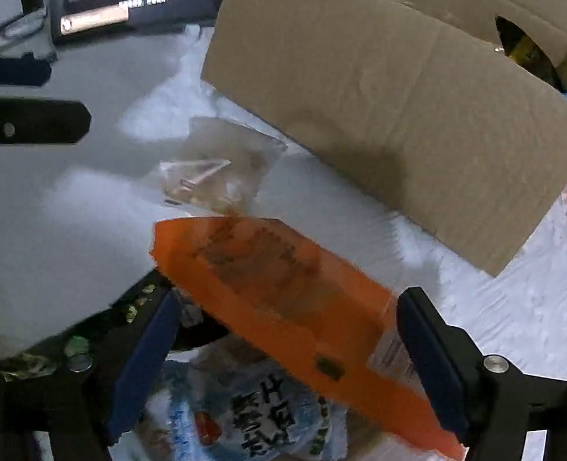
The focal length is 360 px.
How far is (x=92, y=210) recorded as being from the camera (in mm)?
217

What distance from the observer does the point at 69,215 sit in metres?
0.21

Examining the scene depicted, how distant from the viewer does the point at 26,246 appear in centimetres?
19.3

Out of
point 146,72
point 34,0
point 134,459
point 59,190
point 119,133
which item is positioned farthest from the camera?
point 34,0

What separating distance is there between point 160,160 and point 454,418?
242 mm

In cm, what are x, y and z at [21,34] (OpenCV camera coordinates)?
(-37.5, -26.2, 34.2)

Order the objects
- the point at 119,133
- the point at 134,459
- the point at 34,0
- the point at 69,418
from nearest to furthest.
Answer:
the point at 69,418 → the point at 134,459 → the point at 119,133 → the point at 34,0

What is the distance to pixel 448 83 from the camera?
16.6 centimetres

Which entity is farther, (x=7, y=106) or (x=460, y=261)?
(x=460, y=261)

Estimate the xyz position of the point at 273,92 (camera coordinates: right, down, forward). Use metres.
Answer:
(-0.007, -0.094, 0.230)

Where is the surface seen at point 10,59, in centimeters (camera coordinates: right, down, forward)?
(-17.1, -10.0, 15.3)

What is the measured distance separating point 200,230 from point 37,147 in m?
0.22

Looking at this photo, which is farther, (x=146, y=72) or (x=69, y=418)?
(x=146, y=72)

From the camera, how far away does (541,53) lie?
0.20m

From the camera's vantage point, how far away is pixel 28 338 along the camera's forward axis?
162 mm

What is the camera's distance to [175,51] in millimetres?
335

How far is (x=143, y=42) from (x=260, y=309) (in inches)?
14.21

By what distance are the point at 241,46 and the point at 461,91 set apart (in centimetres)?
15.2

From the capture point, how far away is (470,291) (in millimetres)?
212

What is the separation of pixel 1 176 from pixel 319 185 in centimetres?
25.7

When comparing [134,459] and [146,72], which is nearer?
[134,459]

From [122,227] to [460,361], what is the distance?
0.669 feet

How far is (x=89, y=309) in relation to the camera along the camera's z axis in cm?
18.0
